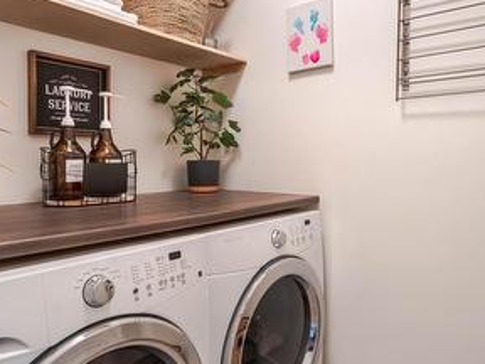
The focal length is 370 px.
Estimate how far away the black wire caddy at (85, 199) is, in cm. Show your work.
Edge pixels: (40, 176), (137, 176)
Real size ~ 32.9 cm
Size in the image = 137 - 40 = 97 px
Depth = focal length * real size / size in the image = 370 * 32.9 / 97 = 125.5 cm
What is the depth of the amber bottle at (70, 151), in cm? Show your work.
Edge pixels: (70, 86), (65, 203)
Real size ~ 38.6 cm
Size in the image = sqrt((70 - 65)**2 + (203 - 86)**2) = 117 px
Depth = focal length * real size / size in the image = 370 * 38.6 / 117 = 122.1 cm
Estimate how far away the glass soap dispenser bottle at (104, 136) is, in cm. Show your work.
Edge pixels: (105, 91), (105, 162)
Real size ~ 25.7 cm
Size in the image = 162 - 91 = 71 px
Depth = focal length * real size / size in the image = 370 * 25.7 / 71 = 133.9 cm
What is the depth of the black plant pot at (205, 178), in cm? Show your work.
Edge pixels: (186, 176), (220, 176)
Real size ~ 15.2 cm
Size in the image = 220 - 186 = 34 px
Depth = focal length * real size / size in the image = 370 * 15.2 / 34 = 165.4 cm
